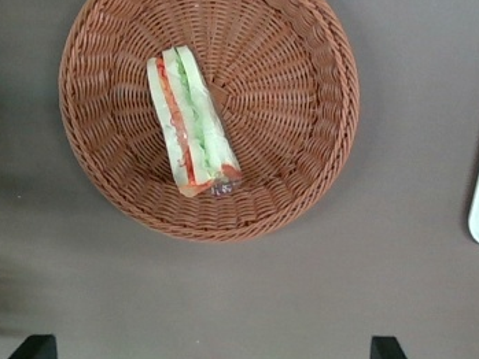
### Quick question: does the basket at (282, 17) need to move left to line up with the motionless gripper?
Yes

### To line up with the sandwich, should the gripper slide right or left?
Left

### Up or down in the image: which way must the sandwich move to reach the basket at (282, 17)?
Up

